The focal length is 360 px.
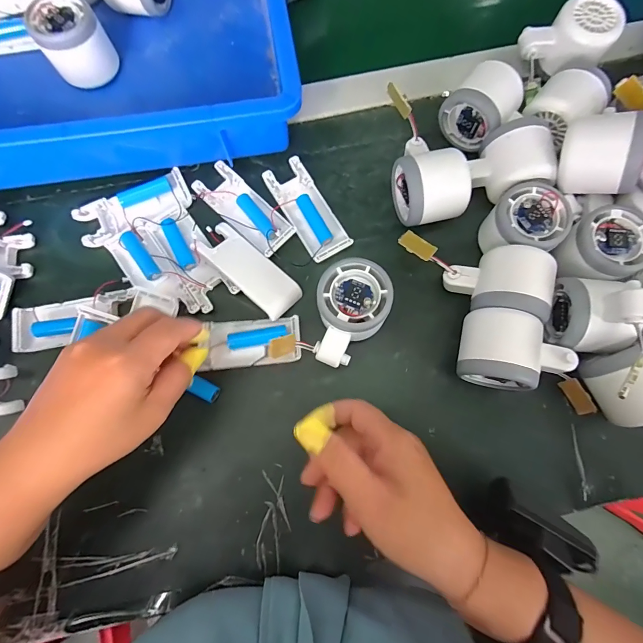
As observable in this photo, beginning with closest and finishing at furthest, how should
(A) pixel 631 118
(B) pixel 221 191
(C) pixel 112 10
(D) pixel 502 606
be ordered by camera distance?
(D) pixel 502 606, (A) pixel 631 118, (B) pixel 221 191, (C) pixel 112 10

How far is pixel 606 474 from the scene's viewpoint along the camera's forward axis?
0.29 m

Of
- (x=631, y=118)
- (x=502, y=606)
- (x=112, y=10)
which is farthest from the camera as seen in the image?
(x=112, y=10)

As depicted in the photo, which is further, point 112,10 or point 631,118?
point 112,10

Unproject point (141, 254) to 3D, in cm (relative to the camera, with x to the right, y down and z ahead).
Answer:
(-16.2, -6.1, 33.8)

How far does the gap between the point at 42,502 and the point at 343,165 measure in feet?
1.15

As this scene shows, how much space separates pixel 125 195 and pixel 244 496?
297mm

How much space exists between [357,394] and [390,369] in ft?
0.12

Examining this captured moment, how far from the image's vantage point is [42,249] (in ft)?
1.18

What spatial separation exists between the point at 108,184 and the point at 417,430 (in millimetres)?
373

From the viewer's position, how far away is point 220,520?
296 millimetres

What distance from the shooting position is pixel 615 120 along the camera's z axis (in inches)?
10.41

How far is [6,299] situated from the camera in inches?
13.09

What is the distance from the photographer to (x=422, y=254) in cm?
30.6

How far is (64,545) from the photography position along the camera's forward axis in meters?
0.30

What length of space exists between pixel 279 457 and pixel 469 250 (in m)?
0.25

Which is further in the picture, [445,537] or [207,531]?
[207,531]

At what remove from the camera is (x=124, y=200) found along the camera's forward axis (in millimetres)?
356

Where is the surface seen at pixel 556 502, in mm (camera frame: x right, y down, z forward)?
(186, 143, 281)

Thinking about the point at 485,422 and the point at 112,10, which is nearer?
the point at 485,422

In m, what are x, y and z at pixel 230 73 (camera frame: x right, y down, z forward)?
(-0.093, -0.258, 0.385)

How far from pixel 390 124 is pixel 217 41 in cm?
20.1

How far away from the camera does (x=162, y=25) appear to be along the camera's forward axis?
0.39 m
